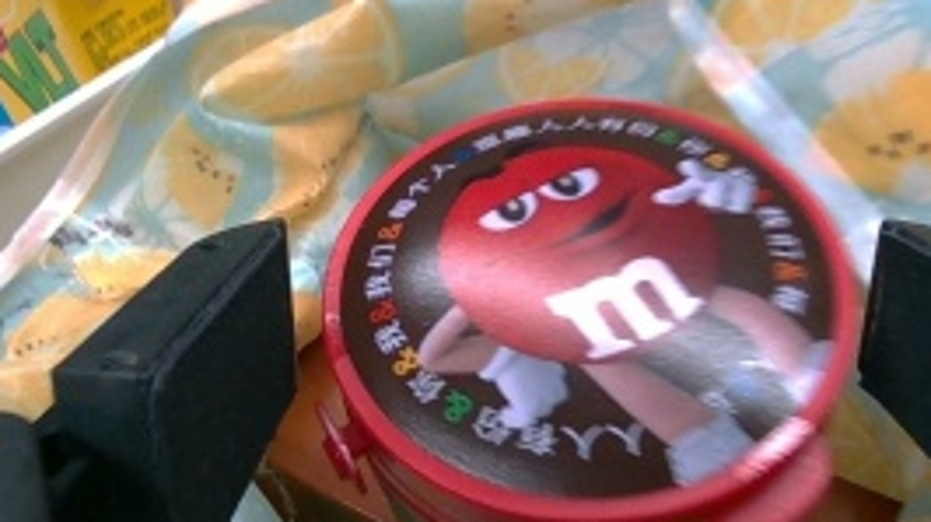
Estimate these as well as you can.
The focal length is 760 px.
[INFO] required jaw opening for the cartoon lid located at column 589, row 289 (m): 0.058
